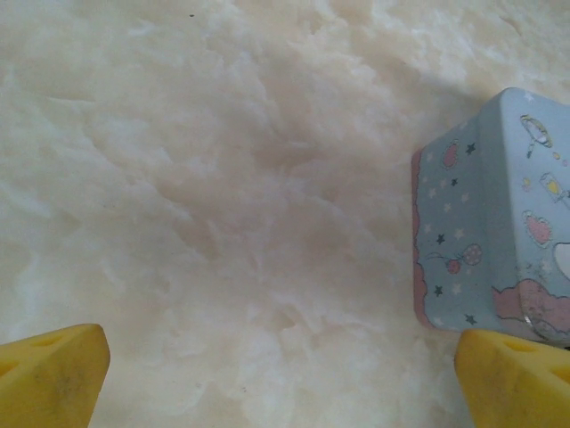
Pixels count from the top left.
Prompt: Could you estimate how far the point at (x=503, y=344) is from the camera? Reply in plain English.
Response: The point at (x=503, y=344) lies at roughly 7.9 cm from the camera.

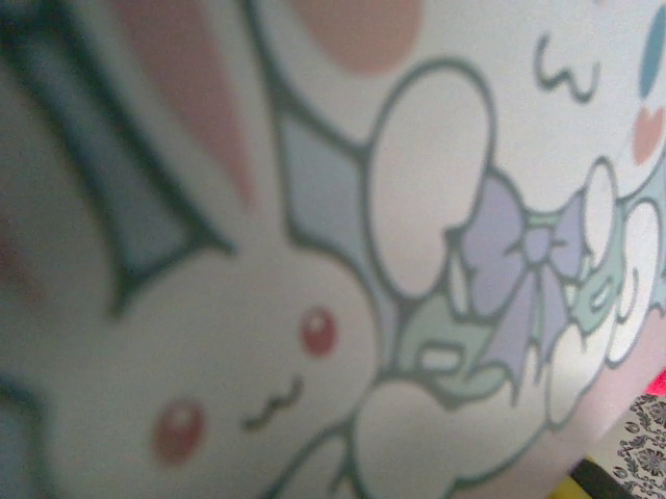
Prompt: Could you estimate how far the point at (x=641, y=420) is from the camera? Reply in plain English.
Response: The point at (x=641, y=420) lies at roughly 49.9 cm from the camera.

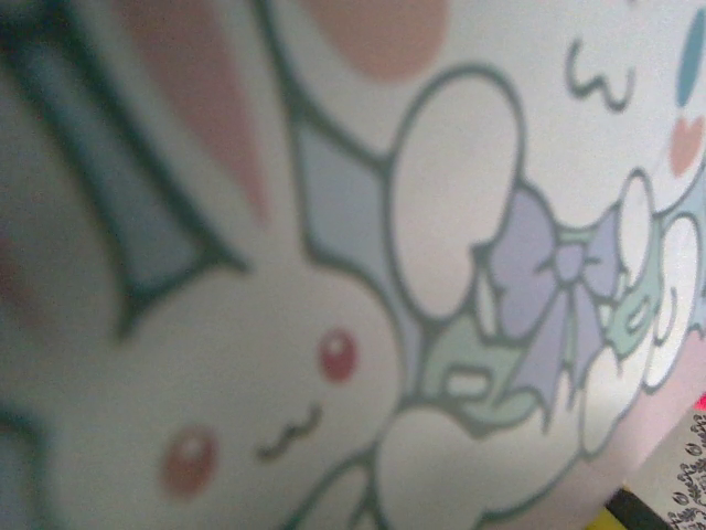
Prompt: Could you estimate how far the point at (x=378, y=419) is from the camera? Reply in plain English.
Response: The point at (x=378, y=419) lies at roughly 3.5 cm from the camera.

